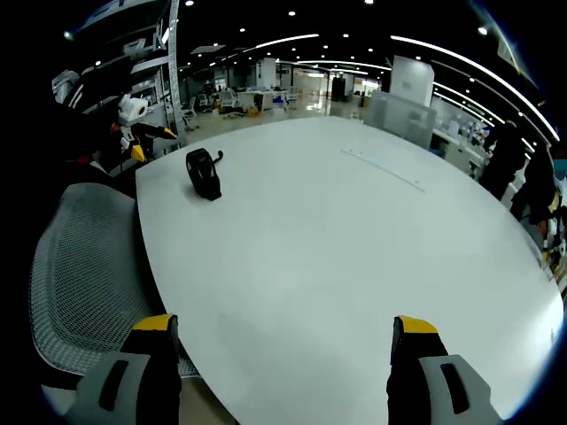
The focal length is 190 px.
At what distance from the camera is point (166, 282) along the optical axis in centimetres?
20.7

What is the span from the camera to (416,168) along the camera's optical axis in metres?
0.490

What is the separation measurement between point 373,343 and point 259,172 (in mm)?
385

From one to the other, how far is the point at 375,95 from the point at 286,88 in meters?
4.752

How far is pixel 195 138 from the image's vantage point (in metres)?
2.877

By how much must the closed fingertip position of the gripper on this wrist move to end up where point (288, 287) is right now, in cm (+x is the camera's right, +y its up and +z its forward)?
(-0.1, -1.2, 8.9)

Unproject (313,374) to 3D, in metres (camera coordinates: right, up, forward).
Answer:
(0.027, -0.148, 0.141)

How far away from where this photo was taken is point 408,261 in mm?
239

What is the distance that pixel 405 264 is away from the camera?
23.7cm

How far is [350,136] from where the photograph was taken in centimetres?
64.5

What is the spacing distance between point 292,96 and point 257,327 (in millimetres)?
5633

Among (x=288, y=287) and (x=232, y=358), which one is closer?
(x=232, y=358)

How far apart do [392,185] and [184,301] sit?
1.534 feet

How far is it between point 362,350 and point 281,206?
250 mm

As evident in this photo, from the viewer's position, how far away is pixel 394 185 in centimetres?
39.5

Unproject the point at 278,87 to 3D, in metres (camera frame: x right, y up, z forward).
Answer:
(-0.199, 4.052, 4.413)

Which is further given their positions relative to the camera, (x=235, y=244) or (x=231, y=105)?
(x=231, y=105)

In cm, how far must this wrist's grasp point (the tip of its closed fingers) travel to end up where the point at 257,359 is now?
8.4

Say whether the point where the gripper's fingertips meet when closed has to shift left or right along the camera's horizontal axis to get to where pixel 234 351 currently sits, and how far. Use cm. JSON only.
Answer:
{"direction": "left", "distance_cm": 5.6}

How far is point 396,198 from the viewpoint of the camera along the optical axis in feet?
1.161

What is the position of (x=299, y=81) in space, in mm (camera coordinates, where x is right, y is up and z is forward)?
(411, 4354, 4464)

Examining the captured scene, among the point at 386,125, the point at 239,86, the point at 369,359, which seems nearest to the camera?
the point at 369,359

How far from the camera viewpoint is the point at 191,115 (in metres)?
3.895

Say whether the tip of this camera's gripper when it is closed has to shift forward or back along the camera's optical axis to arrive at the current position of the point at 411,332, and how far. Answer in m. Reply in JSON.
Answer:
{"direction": "back", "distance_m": 0.054}

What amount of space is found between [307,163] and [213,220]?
0.889 ft

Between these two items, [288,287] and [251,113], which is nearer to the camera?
[288,287]

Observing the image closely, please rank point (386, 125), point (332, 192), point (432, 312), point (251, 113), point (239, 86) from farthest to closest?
point (239, 86)
point (251, 113)
point (386, 125)
point (332, 192)
point (432, 312)
